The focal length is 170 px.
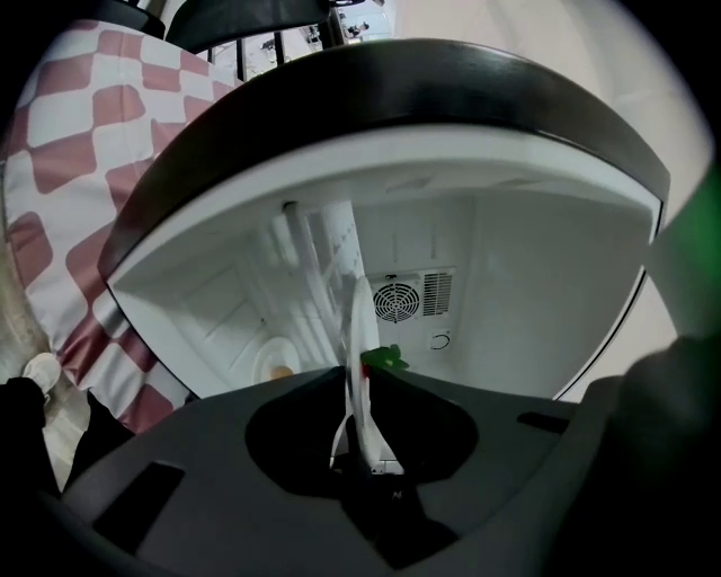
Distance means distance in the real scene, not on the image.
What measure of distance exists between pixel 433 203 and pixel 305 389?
0.789 ft

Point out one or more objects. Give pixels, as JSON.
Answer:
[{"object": "plate", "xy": [358, 339]}]

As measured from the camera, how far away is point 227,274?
223 mm

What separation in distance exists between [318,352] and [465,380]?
318mm

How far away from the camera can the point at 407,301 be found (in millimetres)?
276

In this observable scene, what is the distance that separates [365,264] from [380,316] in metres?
0.098

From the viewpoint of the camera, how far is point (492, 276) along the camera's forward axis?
192mm

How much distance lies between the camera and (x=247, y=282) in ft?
0.860

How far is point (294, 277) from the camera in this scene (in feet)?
0.909

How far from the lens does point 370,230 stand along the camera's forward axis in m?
0.229

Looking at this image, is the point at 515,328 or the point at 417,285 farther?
the point at 417,285

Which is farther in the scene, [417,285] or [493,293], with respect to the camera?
[417,285]

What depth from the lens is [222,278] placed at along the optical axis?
0.701 ft

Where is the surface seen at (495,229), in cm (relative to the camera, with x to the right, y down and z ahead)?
(16.6, -7.1, 17.2)

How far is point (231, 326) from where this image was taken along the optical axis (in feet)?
0.723

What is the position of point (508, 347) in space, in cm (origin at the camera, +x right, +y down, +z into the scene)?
(18.5, 7.7, 16.6)

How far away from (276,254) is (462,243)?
28.8 cm

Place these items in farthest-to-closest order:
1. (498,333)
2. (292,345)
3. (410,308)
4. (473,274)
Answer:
(292,345) > (410,308) > (473,274) > (498,333)
